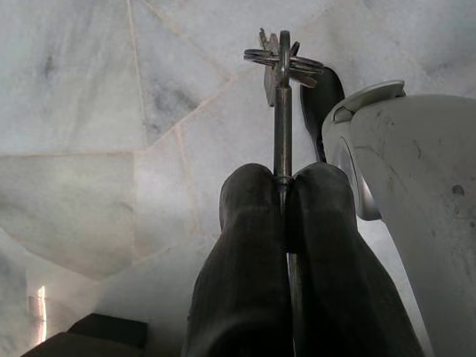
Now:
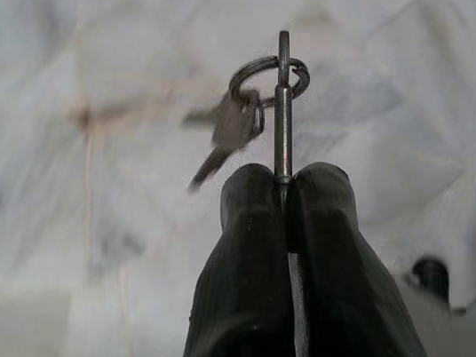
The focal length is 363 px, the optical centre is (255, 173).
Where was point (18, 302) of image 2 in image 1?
[87, 158]
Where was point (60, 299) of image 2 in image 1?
[124, 155]
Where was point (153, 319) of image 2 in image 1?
[212, 172]
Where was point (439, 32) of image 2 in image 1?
out of view
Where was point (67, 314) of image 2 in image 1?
[132, 168]
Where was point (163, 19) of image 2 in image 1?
out of view
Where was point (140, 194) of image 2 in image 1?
[187, 43]
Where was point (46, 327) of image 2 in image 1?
[116, 180]
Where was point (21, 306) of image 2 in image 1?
[91, 162]
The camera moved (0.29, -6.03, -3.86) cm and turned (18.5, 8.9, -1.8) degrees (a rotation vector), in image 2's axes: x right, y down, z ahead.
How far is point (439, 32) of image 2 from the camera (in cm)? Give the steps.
Same point in image 1: out of view, so can't triangulate
Depth ≈ 78.3 cm
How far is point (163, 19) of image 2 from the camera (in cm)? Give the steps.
Same point in image 1: out of view, so can't triangulate
Depth ≈ 72.4 cm
